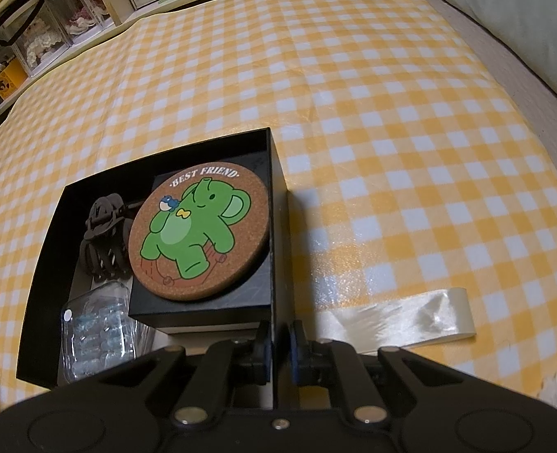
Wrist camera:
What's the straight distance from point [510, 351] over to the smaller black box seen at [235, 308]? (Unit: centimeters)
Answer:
18.4 centimeters.
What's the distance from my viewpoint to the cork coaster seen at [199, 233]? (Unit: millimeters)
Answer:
175 millimeters.
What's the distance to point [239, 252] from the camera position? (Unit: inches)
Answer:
6.4 inches.
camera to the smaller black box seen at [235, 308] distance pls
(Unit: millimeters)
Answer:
156 millimeters.
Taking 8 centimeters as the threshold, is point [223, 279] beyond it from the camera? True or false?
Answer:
True.
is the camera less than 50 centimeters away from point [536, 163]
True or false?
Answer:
True.
